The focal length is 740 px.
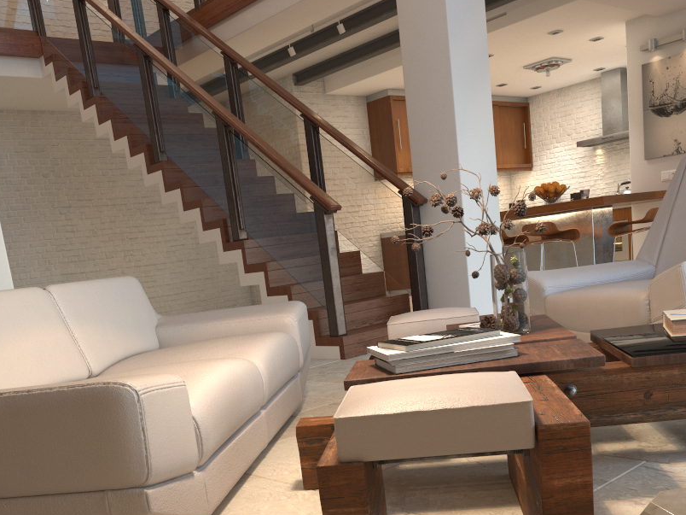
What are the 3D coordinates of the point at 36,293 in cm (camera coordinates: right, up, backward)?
(-113, -13, -273)

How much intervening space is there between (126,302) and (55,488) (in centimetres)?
185

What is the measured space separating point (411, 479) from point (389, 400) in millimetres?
866

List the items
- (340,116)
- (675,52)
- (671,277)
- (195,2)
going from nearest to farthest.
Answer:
(671,277), (195,2), (675,52), (340,116)

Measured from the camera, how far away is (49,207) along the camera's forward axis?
9.46 meters

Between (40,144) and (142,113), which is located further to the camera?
(40,144)

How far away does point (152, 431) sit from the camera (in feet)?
5.45

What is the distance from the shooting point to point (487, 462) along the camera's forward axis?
239 centimetres

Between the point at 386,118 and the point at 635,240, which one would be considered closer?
the point at 635,240

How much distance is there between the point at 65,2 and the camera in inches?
302

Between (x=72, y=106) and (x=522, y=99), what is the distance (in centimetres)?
777

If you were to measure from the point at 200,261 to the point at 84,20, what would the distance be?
4115 mm

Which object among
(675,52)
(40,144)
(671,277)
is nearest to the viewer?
(671,277)

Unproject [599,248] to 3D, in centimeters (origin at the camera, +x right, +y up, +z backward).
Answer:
(240, 6, -723)

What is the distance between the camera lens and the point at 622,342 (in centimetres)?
239

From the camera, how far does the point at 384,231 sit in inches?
241

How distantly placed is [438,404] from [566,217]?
6199 millimetres

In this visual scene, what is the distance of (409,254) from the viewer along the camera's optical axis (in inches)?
232

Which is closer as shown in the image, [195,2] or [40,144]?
[195,2]

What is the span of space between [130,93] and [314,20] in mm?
1864

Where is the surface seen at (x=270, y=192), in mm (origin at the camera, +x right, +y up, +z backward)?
(-540, 462, -5690)

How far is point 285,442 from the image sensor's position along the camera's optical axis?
2978mm

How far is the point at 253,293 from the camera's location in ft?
37.3
